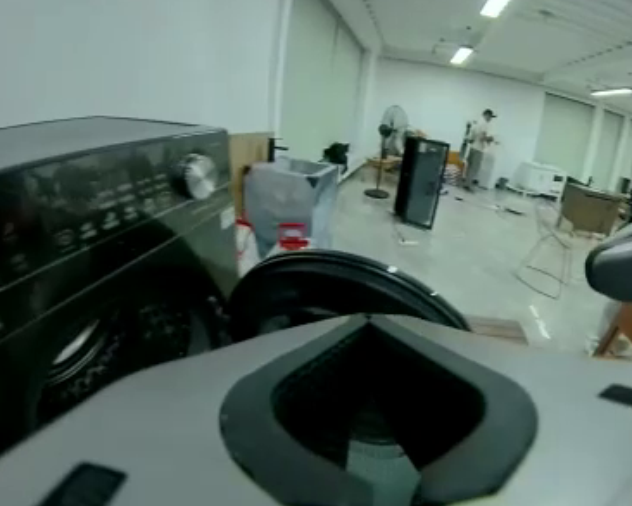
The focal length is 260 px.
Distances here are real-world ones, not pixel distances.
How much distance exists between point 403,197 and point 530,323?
207.2cm

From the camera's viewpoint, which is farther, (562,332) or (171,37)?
(562,332)

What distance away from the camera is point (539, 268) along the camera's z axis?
2.203 meters

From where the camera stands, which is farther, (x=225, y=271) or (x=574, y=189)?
(x=574, y=189)

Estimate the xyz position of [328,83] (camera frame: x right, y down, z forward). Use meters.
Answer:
(0.114, -2.375, 3.203)

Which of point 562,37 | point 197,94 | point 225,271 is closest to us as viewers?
point 225,271

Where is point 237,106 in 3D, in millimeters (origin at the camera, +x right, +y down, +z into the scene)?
(-529, -893, 1476)

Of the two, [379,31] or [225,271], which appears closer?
[225,271]

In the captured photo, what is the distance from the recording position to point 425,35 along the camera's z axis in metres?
3.474

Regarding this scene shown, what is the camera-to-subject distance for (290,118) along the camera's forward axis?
2514 mm

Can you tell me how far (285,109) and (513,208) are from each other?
4435mm

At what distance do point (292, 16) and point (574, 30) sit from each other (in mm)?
3733

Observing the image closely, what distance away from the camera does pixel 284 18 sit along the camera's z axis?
4.856 ft

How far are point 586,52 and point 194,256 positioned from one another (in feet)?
17.952

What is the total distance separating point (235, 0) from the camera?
1.059 m

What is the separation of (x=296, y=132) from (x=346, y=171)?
1937 mm

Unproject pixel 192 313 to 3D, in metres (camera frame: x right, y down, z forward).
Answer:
(-0.217, 0.112, 0.467)

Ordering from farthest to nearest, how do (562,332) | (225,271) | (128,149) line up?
(562,332), (225,271), (128,149)

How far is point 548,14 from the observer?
151.3 centimetres

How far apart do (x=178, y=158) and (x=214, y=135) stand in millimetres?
91

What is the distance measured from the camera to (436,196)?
276.8cm

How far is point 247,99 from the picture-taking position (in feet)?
5.044

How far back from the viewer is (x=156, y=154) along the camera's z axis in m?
0.304
